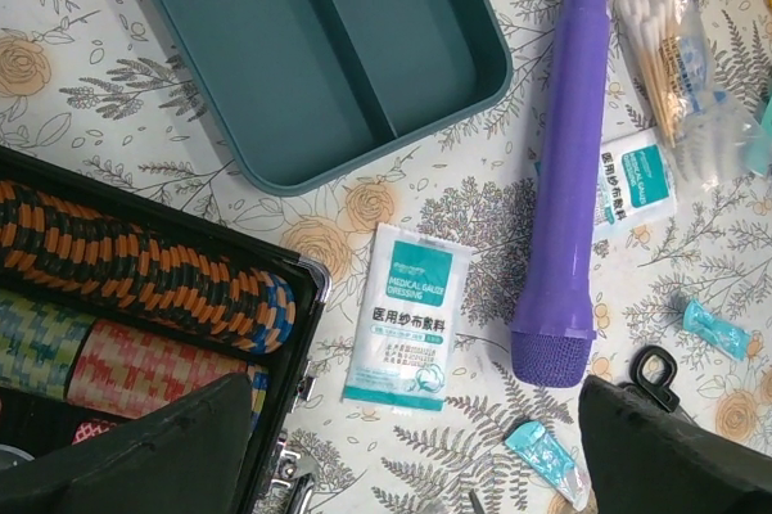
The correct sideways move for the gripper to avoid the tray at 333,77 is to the right.
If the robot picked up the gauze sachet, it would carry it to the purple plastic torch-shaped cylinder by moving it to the right in the frame.
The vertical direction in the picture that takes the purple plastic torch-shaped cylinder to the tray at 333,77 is up.
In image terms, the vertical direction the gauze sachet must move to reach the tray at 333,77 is up.
